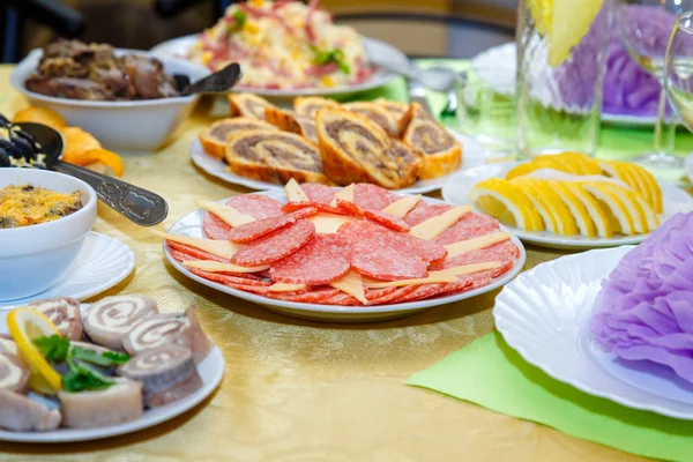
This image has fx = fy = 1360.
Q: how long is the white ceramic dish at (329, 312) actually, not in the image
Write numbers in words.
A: twenty-two centimetres
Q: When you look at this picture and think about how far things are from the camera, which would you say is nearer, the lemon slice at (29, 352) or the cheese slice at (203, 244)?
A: the lemon slice
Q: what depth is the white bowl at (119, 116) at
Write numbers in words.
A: one hundred sixteen centimetres
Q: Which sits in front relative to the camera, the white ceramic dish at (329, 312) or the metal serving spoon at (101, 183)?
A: the white ceramic dish
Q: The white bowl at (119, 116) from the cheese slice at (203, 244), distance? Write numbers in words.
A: twenty-nine centimetres
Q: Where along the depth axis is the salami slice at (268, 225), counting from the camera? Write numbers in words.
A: ninety centimetres
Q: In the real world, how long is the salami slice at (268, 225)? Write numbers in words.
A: six centimetres
